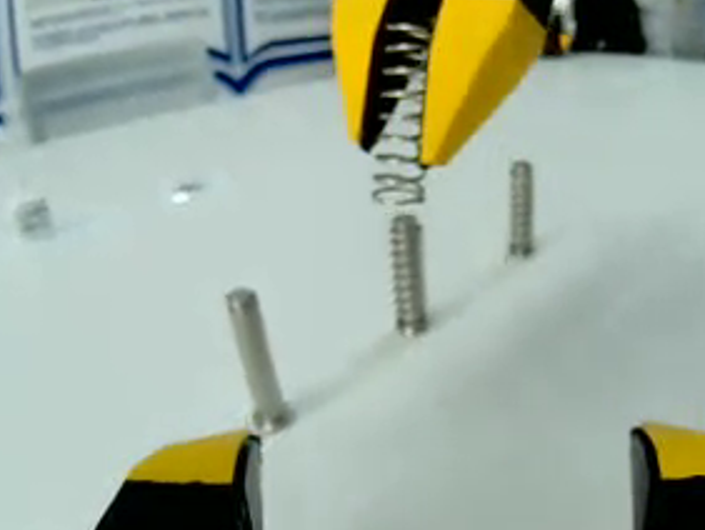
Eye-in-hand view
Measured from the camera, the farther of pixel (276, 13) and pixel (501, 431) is pixel (276, 13).
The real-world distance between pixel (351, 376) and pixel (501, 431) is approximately 7.1 centimeters.
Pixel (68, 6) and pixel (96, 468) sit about 207.2 centimeters from each other.
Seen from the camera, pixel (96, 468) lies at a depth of 18.3 centimeters.
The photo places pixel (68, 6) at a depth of 166.6 centimeters.
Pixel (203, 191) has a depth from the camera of 49.1 centimeters.
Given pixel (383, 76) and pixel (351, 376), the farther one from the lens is pixel (351, 376).
